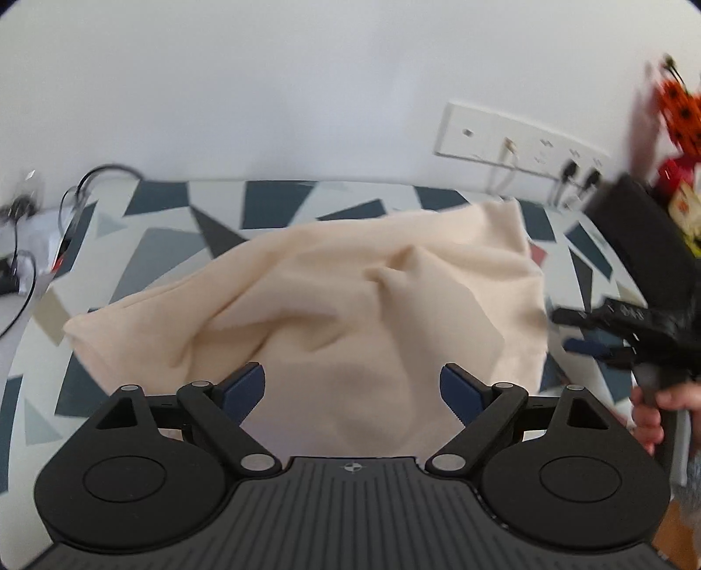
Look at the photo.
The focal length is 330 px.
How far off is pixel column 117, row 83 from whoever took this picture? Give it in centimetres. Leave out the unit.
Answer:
29.4
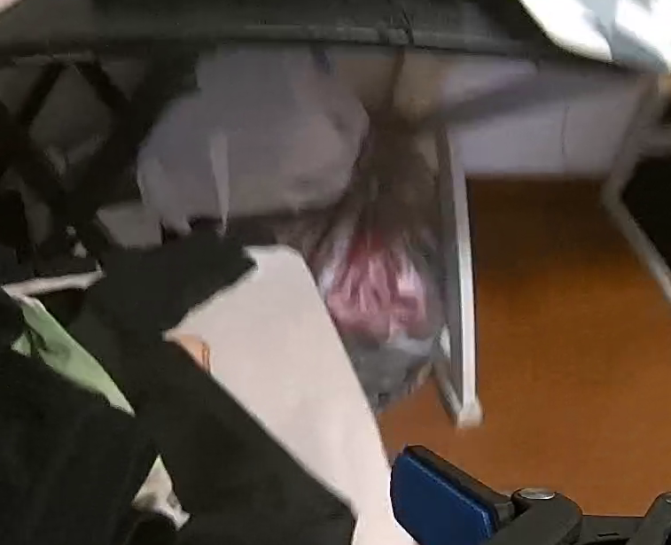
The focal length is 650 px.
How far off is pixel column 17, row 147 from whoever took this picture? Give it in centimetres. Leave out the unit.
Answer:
57.0
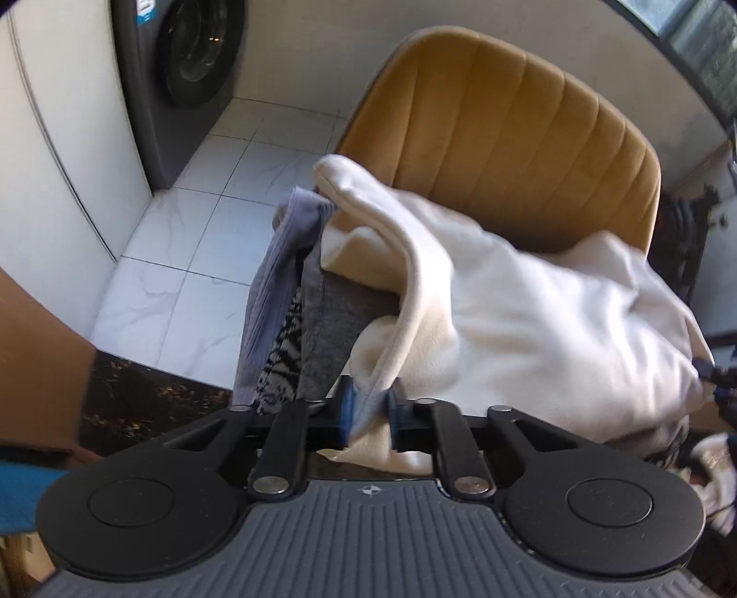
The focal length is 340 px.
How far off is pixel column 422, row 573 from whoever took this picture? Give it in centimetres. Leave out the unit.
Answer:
3.9
